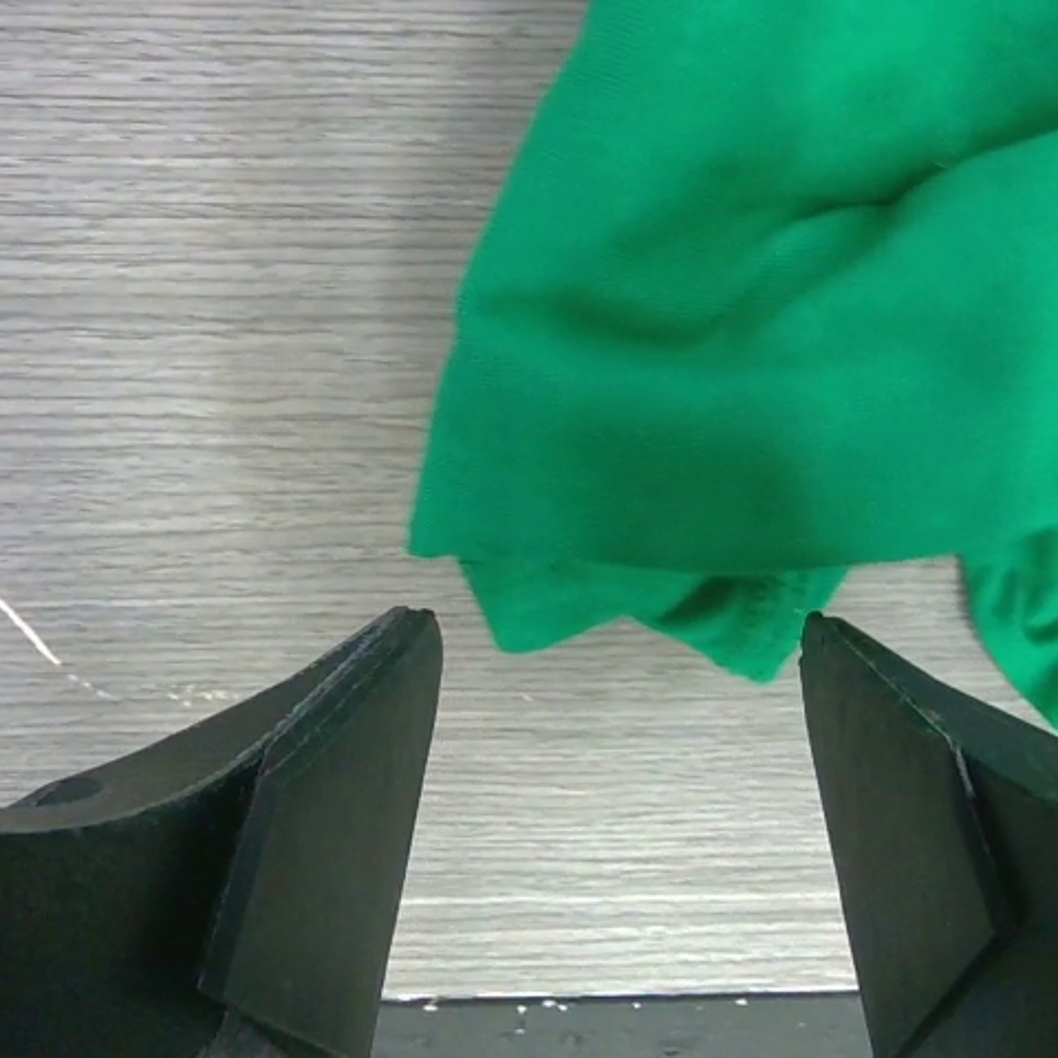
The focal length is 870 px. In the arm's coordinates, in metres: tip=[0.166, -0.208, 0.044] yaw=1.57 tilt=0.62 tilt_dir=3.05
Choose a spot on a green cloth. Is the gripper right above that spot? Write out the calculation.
Green cloth: pixel (843, 285)
Going straight down, the gripper lands at: (613, 614)
Gap right in the picture ≈ 0.029 m
Gap up in the picture ≈ 0.059 m
Picture right, in the arm's axes = (cos(yaw), sin(yaw)) = (cos(1.57), sin(1.57)) = (0.001, 1.000)
Picture up, in the arm's axes = (-sin(yaw), cos(yaw)) = (-1.000, 0.001)
Move = gap right · picture right + gap up · picture up = 0.029 · (0.001, 1.000) + 0.059 · (-1.000, 0.001) = (-0.059, 0.029) m
Target = tip + move = (0.166, -0.208) + (-0.059, 0.029) = (0.107, -0.179) m
Length of the move = √((-0.059)² + 0.029²) = 0.066 m
Lined up (within 0.02 m)? 0.066 ≥ 0.02, so no
